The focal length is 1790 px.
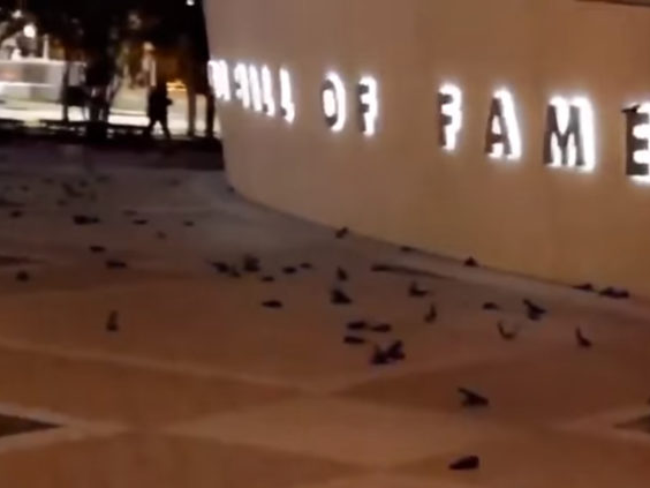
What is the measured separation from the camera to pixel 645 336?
34.6ft

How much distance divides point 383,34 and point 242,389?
6900 millimetres

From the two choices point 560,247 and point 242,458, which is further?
point 560,247

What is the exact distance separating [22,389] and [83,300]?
3223 mm

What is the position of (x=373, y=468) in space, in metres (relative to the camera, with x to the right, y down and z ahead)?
(0.19, 0.89, 7.07)

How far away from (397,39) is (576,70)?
9.17ft

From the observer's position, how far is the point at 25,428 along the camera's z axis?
765 cm

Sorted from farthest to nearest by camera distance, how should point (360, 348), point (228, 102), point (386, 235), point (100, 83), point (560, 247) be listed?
point (100, 83), point (228, 102), point (386, 235), point (560, 247), point (360, 348)

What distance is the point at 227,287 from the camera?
12.5 metres

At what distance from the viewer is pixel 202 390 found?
8.63 meters

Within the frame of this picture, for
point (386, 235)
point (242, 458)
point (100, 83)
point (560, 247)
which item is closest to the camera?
point (242, 458)

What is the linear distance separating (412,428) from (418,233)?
23.3 feet

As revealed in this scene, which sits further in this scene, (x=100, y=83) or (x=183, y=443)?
(x=100, y=83)

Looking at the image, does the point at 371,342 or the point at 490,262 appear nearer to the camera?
the point at 371,342

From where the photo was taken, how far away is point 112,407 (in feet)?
26.7

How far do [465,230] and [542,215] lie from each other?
4.16 ft

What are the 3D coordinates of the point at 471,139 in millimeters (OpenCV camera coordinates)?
(1132, -808, 13754)

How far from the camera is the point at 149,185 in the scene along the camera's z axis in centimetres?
2315

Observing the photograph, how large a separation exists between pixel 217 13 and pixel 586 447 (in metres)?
14.0

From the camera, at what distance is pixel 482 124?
44.4ft

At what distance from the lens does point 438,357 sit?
9771 millimetres

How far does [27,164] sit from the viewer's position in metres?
27.1

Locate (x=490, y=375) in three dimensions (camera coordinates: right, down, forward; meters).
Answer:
(0.85, 0.68, 9.20)
